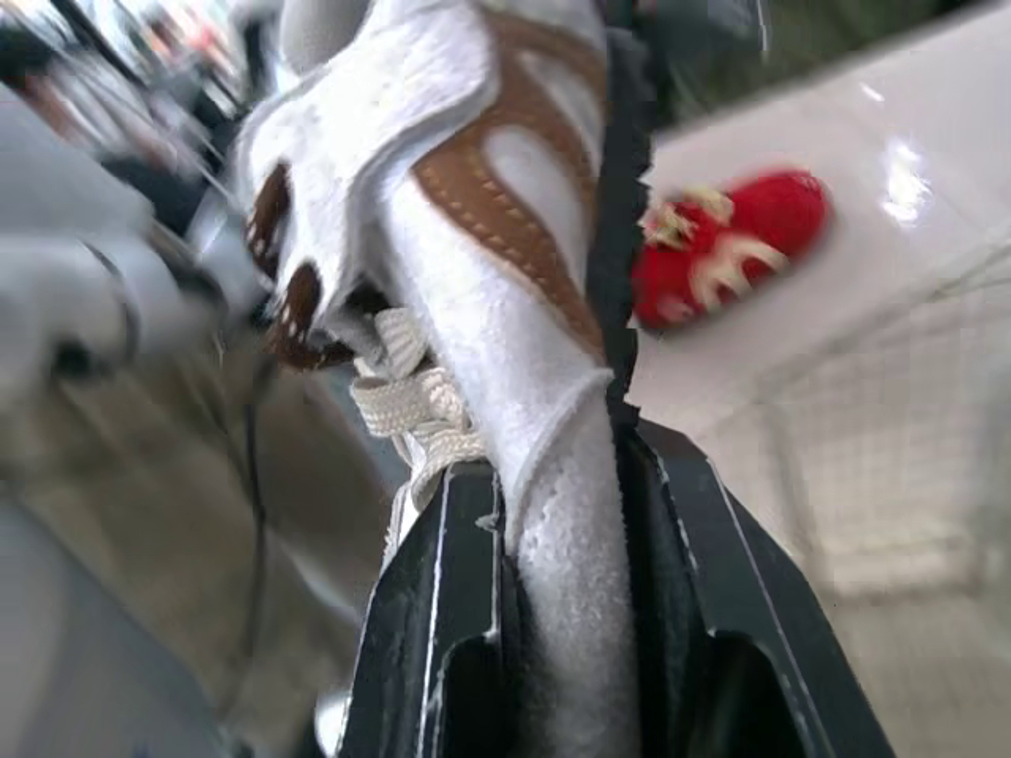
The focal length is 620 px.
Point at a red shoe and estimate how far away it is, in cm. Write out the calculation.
Pixel: (714, 243)
Opposite edges: (709, 191), (746, 294)
Size in the image = sqrt((746 - 709)^2 + (294 - 191)^2) = 109 px
True size ≈ 7.0 cm
Distance = focal length * true size / size in the image = 620 * 7.0 / 109 = 39.8 cm
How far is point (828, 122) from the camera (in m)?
0.49
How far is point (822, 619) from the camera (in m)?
0.06
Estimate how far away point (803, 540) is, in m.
0.28
